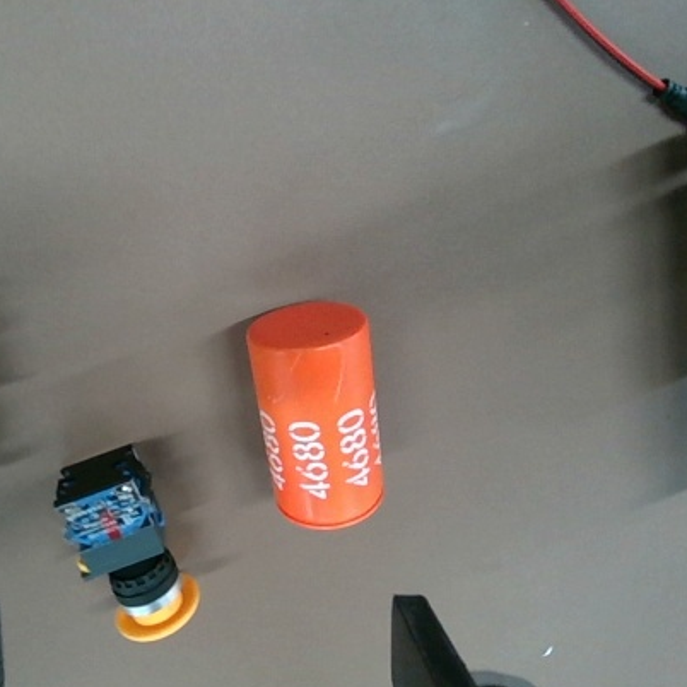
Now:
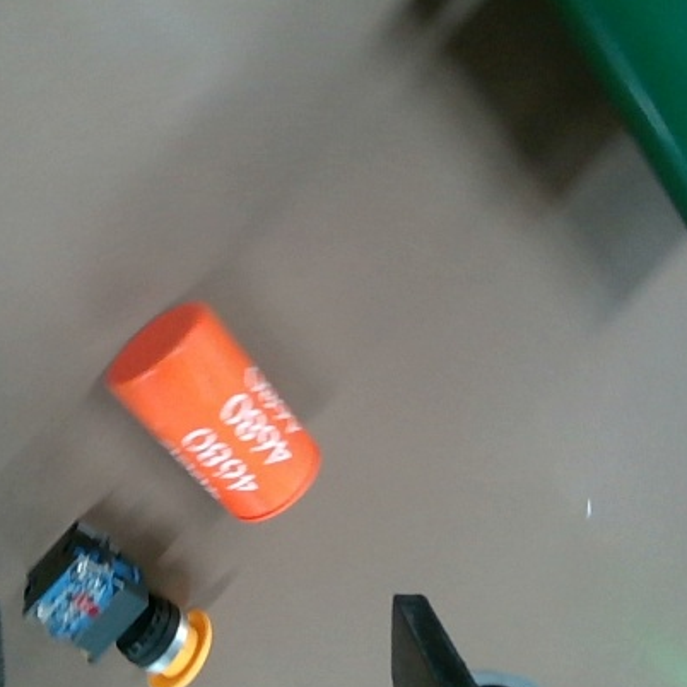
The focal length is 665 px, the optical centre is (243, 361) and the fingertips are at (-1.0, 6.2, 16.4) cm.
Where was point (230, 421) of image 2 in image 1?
[341, 429]
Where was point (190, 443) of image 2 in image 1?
[295, 430]
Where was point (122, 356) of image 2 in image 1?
[263, 320]
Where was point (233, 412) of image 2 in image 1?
[347, 423]
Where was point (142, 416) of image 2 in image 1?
[262, 385]
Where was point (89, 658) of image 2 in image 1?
[84, 573]
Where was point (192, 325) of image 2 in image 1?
[351, 330]
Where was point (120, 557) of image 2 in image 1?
[153, 496]
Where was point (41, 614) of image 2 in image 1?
[68, 514]
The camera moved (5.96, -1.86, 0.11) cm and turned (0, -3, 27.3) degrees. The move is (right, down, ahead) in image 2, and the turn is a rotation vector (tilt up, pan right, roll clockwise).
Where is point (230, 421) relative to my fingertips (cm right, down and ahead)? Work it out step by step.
In image 1: (341, 429)
Lens distortion: small
Corrected for the turn = (341, 429) rotated by (0, 3, -27.3) degrees = (396, 368)
Disparity in x = 396 - 230 = 166 px
Pixels from centre = 396 - 243 = 153 px
Depth = (focal length · move right - pixels from centre · move ahead) / disparity = (665 · 5.96 - 153 · 0.11) / 166 = (3963.4 - 16.83) / 166 = 3946.57 / 166 = 23.8 cm
Right of the camera = (x - centre x) · depth / focal length = (230 - 243) · 23.8 / 665 = -0.5 cm
Down from the camera = (y - centre y) · depth / focal length = (421 - 361) · 23.8 / 665 = 2.1 cm
Offset = (right, down, depth) - fingertips = (-0.5, 2.1, 23.8) - (-1.0, 6.2, 16.4) = (0.5, -4.1, 7.4) cm
Between the fingers? no
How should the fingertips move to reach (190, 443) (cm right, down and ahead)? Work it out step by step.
In image 1: (295, 430)
Lens distortion: small
Corrected for the turn = (295, 430) rotated by (0, 3, -27.3) degrees = (355, 391)
Disparity in x = 355 - 190 = 165 px
Pixels from centre = 355 - 243 = 112 px
Depth = (focal length · move right - pixels from centre · move ahead) / disparity = (665 · 5.96 - 112 · 0.11) / 165 = (3963.4 - 12.32) / 165 = 3951.08 / 165 = 23.9 cm
Right of the camera = (x - centre x) · depth / focal length = (190 - 243) · 23.9 / 665 = -1.9 cm
Down from the camera = (y - centre y) · depth / focal length = (443 - 361) · 23.9 / 665 = 2.9 cm
Offset = (right, down, depth) - fingertips = (-1.9, 2.9, 23.9) - (-1.0, 6.2, 16.4) = (-0.9, -3.3, 7.5) cm
Between the fingers? no
